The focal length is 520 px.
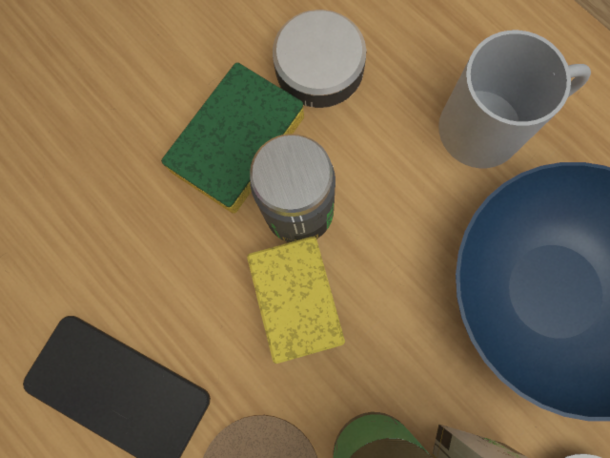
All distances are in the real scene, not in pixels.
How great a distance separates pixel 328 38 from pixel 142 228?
23.9 cm

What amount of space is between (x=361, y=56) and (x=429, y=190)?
0.134m

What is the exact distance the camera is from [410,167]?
0.473 m

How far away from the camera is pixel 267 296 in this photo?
41.6 centimetres

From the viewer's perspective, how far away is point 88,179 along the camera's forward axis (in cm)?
48.3

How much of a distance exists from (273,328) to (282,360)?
2.5 cm

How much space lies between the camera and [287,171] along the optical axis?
35.7cm

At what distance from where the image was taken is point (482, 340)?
41.0 cm

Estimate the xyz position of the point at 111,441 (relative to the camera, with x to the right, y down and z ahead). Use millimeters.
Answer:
(-158, 173, 427)

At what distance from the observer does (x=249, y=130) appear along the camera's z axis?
0.455 metres

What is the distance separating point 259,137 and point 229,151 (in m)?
0.029

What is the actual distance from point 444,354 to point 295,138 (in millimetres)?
225

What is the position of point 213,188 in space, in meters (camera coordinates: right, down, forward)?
(-0.079, -0.035, 0.445)

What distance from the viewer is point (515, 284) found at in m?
0.443

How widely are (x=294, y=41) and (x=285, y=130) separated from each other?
0.271 ft

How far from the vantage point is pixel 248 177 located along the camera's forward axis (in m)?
0.446

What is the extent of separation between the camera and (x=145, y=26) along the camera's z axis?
20.21 inches

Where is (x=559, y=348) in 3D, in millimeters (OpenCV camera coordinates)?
(216, 101, 430)
